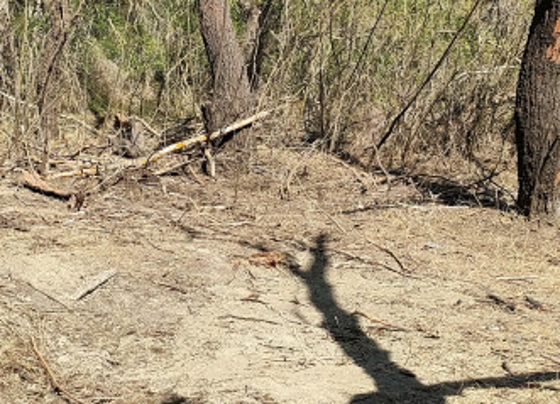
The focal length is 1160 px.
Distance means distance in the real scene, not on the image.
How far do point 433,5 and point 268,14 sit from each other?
59.1 inches

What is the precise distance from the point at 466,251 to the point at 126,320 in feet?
8.27

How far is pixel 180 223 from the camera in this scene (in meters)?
7.42

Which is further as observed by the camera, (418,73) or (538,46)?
(418,73)

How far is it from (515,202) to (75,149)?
329 centimetres

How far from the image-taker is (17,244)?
652 cm

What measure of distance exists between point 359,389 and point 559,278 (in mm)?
2378

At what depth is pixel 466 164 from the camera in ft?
30.2

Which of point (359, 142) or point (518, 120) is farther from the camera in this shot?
point (359, 142)

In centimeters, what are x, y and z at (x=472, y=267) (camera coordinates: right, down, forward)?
(112, 38, 691)

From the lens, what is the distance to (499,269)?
690 centimetres

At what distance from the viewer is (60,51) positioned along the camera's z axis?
813cm

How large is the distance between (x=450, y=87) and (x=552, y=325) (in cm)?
356

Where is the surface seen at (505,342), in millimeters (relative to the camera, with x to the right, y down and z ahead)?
(1029, 639, 5502)

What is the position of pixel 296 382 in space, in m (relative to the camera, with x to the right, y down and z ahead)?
(0.07, 0.73, 4.82)

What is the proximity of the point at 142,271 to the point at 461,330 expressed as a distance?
67.9 inches

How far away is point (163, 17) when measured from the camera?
9566 mm

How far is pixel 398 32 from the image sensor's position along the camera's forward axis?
9391mm

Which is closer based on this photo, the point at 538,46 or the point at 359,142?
the point at 538,46

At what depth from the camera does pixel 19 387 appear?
455cm

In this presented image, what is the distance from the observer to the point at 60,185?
790 centimetres
